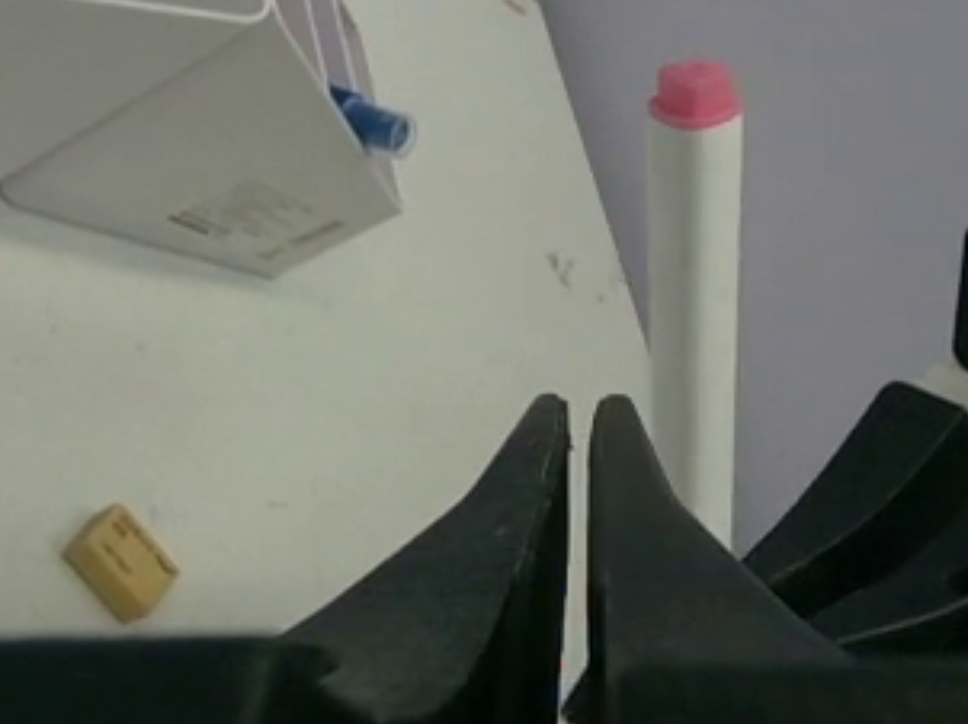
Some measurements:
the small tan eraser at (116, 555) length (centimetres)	3
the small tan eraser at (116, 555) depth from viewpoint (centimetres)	40
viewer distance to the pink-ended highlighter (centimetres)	18
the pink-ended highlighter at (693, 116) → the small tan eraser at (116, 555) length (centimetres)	30
